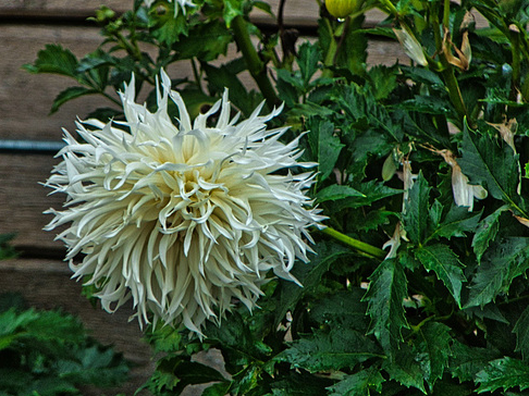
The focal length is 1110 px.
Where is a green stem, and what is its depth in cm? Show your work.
Location: (254, 60)
Edges: (234, 16), (274, 104)
Size in the image = √((274 − 234)² + (104 − 16)²) = 97 px
True size ≈ 7.0 cm
Depth = focal length × true size ÷ size in the image = 1110 × 7.0 ÷ 97 = 80.1 cm
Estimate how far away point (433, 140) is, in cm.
67.5
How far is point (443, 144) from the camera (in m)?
0.673
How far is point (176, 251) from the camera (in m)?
0.617
